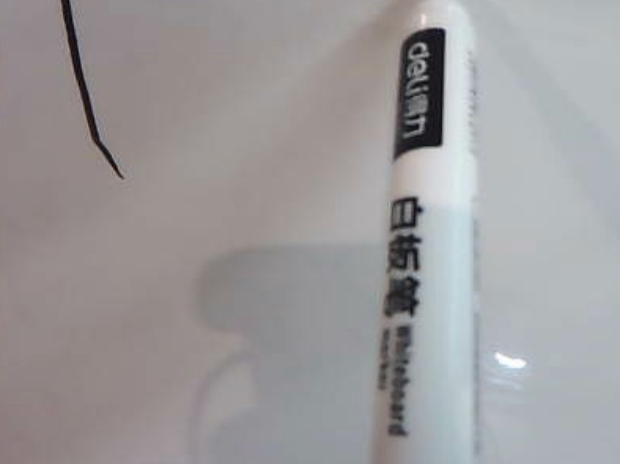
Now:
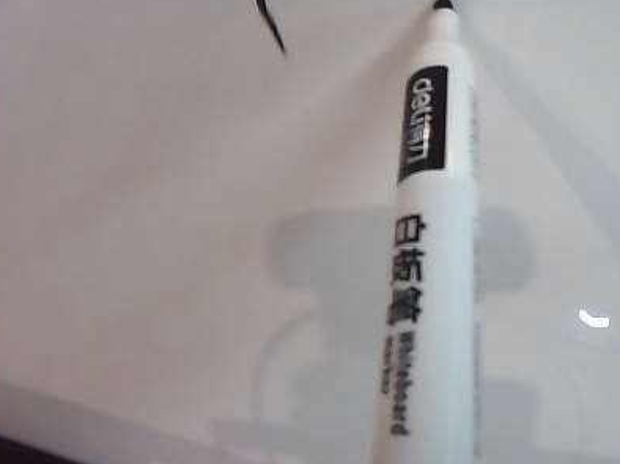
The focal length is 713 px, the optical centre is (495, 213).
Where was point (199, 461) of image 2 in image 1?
out of view
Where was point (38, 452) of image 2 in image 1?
out of view
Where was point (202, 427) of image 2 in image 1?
out of view
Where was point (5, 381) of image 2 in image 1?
out of view
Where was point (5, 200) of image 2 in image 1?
out of view
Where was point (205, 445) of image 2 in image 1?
out of view
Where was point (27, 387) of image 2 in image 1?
out of view
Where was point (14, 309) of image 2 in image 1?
out of view
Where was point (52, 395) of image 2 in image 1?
out of view
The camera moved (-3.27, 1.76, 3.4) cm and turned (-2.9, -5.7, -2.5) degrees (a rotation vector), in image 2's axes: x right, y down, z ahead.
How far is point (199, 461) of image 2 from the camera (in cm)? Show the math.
Match in image 1: out of view, so can't triangulate
Depth by eye: about 37.8 cm
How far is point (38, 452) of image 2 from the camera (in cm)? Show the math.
Match in image 1: out of view, so can't triangulate
Depth by eye: about 44.7 cm
